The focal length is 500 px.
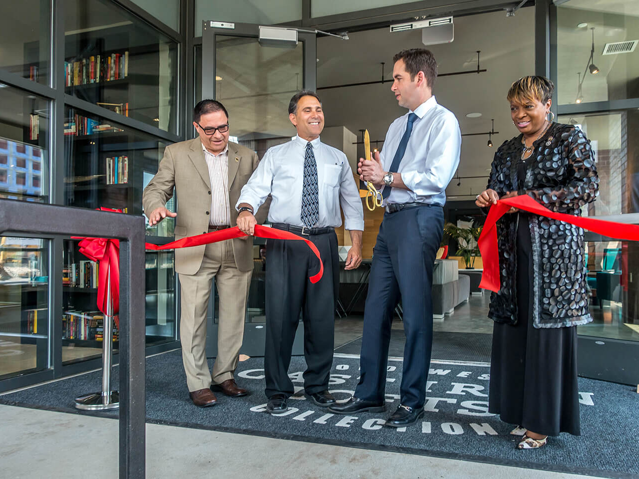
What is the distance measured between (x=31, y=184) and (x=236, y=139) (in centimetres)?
172

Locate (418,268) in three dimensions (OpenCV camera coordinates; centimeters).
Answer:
(46, 13, 232)

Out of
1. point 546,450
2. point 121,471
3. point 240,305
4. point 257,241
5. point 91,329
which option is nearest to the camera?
point 121,471

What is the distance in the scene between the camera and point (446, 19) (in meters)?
4.17

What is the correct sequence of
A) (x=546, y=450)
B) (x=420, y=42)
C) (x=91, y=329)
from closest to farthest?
(x=546, y=450) → (x=91, y=329) → (x=420, y=42)

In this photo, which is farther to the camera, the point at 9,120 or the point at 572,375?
the point at 9,120

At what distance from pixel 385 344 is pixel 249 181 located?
1.11 metres

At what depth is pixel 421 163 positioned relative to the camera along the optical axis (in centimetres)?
242

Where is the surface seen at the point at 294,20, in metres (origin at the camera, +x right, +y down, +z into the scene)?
(-0.22, -2.00, 4.60)

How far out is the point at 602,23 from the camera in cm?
349

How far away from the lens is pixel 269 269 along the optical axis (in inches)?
105

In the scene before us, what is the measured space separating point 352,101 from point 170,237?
683 centimetres

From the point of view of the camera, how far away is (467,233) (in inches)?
569

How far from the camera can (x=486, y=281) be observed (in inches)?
86.7

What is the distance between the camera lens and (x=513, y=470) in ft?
5.75

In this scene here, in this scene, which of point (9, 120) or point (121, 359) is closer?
point (121, 359)

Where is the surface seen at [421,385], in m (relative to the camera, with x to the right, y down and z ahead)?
(0.47, 0.68, 2.32)

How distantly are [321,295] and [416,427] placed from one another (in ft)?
2.65

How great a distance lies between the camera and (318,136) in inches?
111

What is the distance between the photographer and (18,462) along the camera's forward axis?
1878mm

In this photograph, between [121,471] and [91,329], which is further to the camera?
[91,329]

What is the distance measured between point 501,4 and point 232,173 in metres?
2.65

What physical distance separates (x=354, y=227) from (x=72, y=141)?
221 cm
